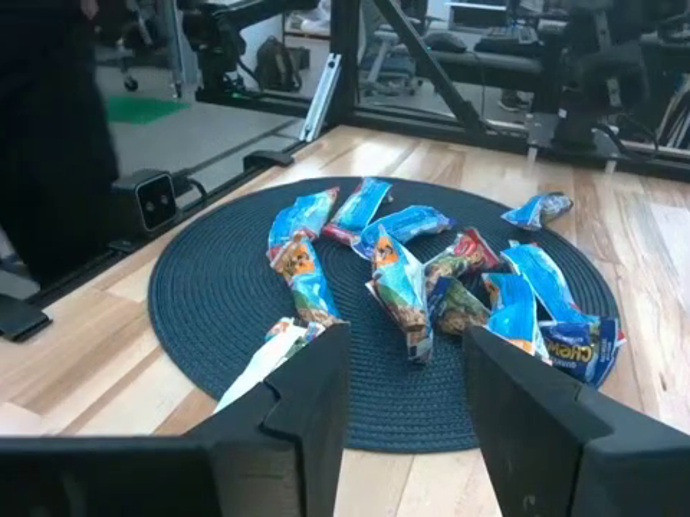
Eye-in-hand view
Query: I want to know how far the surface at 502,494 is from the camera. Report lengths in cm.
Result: approximately 8.3 cm
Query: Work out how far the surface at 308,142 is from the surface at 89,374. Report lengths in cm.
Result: approximately 47.6 cm
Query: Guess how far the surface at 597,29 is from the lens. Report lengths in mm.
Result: approximately 474 mm
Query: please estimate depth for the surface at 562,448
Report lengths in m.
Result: approximately 0.061 m
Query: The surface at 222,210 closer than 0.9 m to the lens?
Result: yes
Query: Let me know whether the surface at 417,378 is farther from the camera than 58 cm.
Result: no
